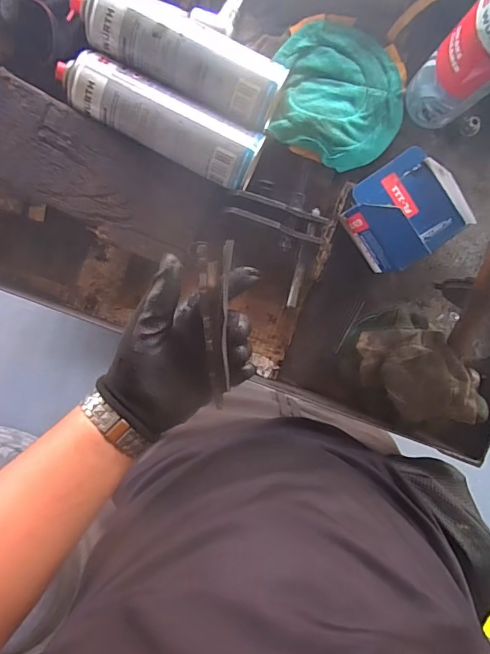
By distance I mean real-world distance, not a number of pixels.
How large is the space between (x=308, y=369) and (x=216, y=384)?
0.183 meters

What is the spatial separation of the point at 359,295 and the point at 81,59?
379 mm

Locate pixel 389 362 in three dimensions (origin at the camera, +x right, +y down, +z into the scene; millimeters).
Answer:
(160, 39, 484)

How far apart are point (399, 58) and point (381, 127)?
0.075m

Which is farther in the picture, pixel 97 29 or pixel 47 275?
pixel 47 275

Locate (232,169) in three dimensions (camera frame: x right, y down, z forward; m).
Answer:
(-0.013, -0.158, 0.437)

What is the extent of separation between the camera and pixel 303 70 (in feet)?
1.543

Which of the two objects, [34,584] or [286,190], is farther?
[286,190]

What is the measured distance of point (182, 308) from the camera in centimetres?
38.7

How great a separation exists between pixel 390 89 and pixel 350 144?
7.8 cm

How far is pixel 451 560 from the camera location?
42.8cm

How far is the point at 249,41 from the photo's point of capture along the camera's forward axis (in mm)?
459

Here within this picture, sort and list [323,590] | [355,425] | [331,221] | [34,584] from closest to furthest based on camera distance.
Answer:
1. [323,590]
2. [34,584]
3. [331,221]
4. [355,425]

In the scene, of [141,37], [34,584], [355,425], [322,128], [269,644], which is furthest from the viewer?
[355,425]

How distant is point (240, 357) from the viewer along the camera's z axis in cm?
37.5

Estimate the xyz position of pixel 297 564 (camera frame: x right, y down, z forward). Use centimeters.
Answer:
(3.0, 13.7, 25.2)

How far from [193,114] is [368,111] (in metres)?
0.193

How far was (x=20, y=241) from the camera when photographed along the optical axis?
0.495 m

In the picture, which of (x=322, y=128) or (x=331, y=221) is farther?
(x=331, y=221)

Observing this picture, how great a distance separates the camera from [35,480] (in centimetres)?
32.5

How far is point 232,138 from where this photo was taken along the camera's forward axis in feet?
1.407

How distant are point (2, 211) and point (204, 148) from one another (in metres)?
0.241

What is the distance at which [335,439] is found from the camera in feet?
1.611
